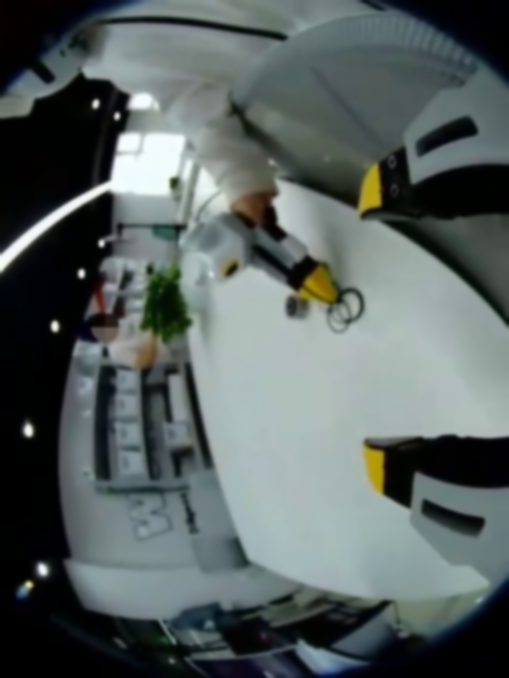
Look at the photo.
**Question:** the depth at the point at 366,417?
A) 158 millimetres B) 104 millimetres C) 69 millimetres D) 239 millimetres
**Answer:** D

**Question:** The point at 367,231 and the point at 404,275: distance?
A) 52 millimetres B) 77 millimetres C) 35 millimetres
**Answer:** B

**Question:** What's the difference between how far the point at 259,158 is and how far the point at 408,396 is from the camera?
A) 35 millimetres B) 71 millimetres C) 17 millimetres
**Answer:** B

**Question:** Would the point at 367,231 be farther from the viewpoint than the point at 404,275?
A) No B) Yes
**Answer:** B

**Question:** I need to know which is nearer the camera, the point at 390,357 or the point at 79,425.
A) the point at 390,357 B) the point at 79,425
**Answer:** A

